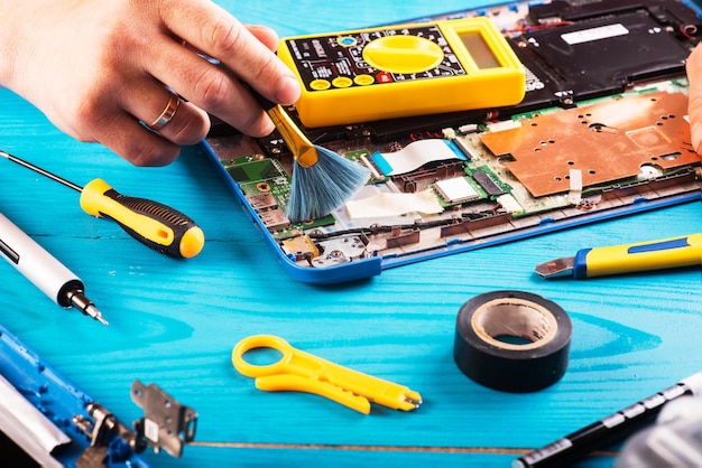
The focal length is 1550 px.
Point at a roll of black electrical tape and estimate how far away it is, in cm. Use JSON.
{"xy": [500, 336], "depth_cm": 75.6}
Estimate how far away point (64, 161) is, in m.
0.883
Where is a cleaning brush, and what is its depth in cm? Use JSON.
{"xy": [314, 170], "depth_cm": 82.3}
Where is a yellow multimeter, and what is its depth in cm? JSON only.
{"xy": [404, 71], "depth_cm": 89.2}
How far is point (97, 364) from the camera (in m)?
0.742
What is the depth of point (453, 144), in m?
0.878
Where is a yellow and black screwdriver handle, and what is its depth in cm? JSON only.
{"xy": [145, 220], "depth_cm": 80.1}
